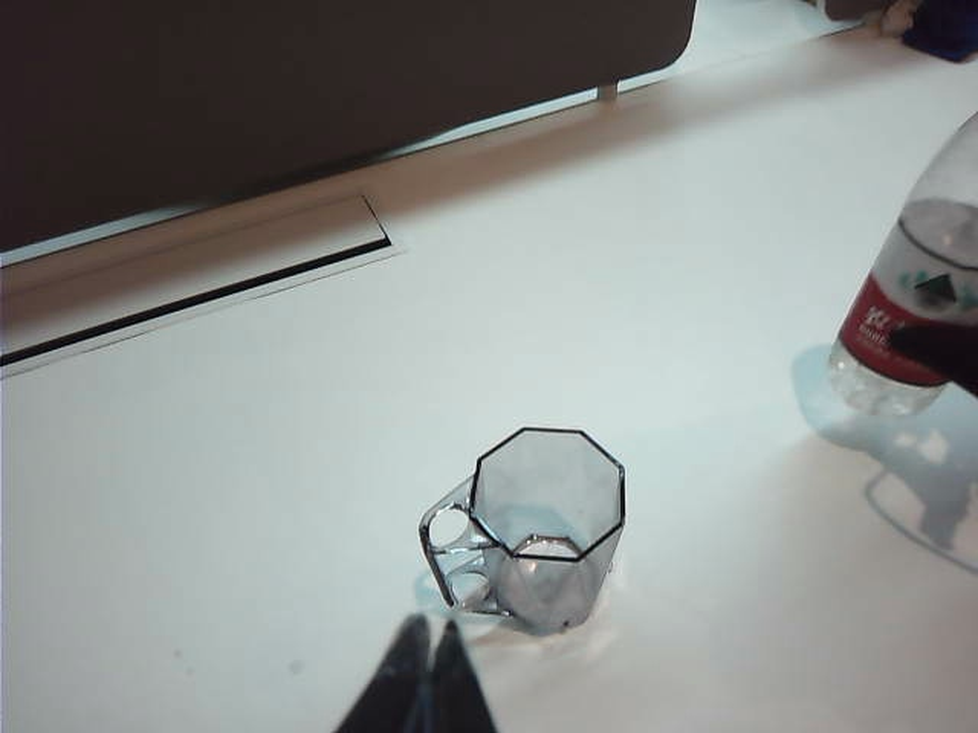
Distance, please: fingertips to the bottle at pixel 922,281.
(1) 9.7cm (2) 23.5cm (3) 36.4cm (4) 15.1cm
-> (3) 36.4cm
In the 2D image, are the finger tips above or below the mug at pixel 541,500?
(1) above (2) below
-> (2) below
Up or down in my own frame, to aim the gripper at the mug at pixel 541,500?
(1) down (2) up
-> (1) down
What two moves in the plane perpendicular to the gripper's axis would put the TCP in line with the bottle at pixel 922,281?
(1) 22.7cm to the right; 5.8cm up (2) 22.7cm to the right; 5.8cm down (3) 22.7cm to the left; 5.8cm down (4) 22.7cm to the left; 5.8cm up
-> (2) 22.7cm to the right; 5.8cm down
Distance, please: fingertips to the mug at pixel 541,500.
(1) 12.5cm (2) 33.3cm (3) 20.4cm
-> (2) 33.3cm
